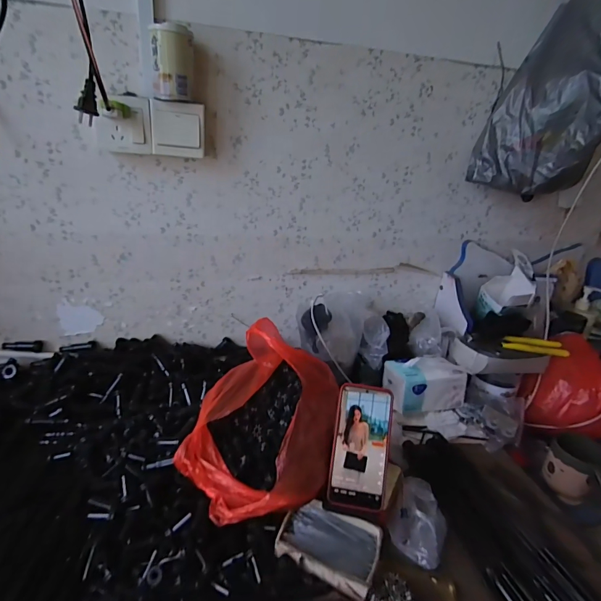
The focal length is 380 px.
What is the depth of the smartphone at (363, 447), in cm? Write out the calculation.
Edge pixels: (369, 386), (353, 510)
True span parallel to the image plane ≈ 17.8 cm
Span in pixels = √((369 − 353)² + (510 − 386)²) = 125 px
Distance from the camera = focal length × true span ÷ span in pixels = 380 × 17.8 ÷ 125 = 54.1 cm
